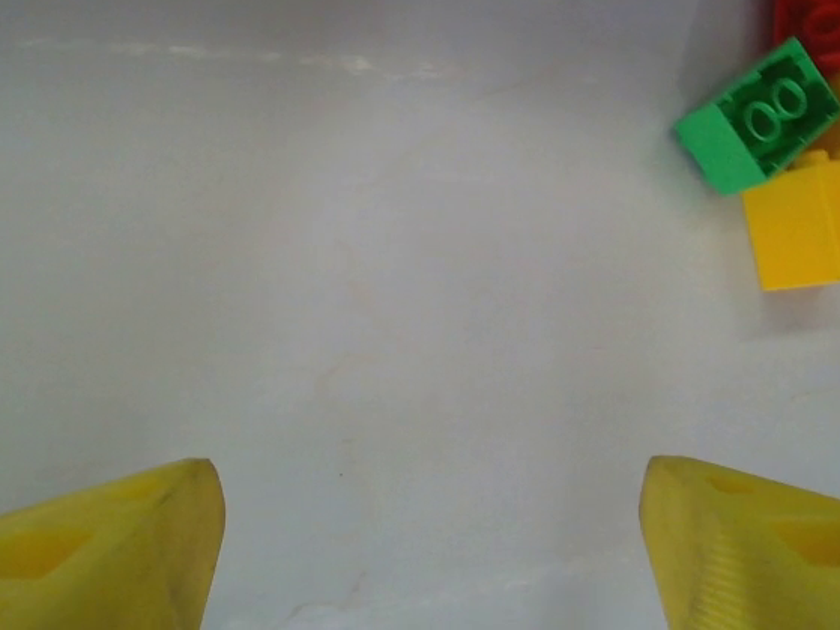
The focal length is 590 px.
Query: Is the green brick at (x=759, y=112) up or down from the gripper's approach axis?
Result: up
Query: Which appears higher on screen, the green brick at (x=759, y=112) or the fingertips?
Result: the green brick at (x=759, y=112)
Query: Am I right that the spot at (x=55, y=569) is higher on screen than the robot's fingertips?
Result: no
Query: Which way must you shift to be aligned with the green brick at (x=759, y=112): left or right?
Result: right
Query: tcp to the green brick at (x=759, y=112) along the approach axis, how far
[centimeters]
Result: 13.3
